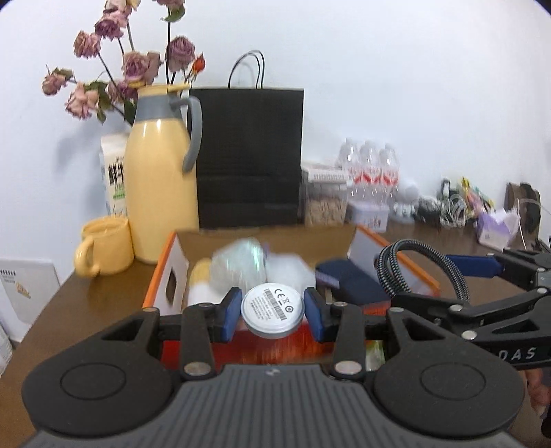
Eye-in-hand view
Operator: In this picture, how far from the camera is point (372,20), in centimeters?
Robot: The camera is 54.0 cm from point (372,20).
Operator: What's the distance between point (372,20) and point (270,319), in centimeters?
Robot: Straight line: 85.0 cm.
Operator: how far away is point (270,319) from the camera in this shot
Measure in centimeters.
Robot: Roughly 12.6 cm.
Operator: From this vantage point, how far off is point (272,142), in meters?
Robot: The depth is 0.542 m.
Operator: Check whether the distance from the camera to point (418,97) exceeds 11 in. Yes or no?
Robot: yes
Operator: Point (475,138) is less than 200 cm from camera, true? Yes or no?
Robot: yes
